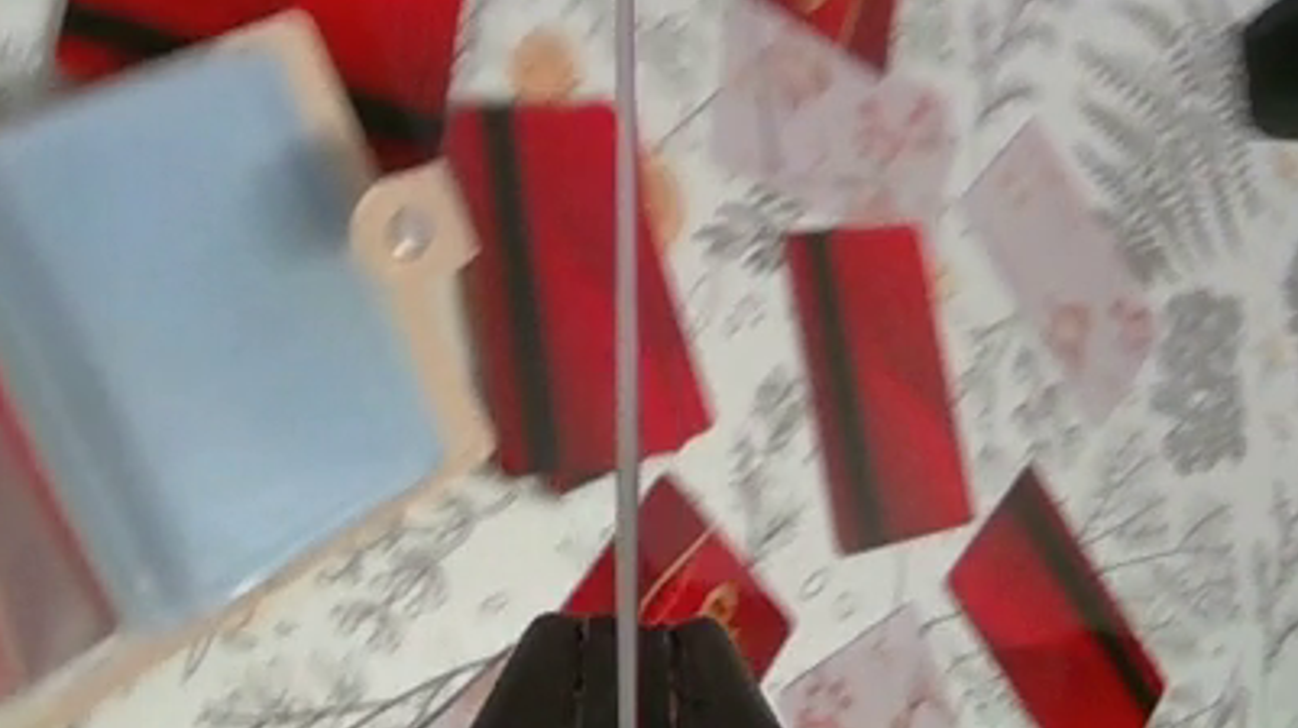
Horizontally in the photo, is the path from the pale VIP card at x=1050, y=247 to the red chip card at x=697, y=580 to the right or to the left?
left
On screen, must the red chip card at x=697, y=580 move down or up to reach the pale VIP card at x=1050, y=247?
up
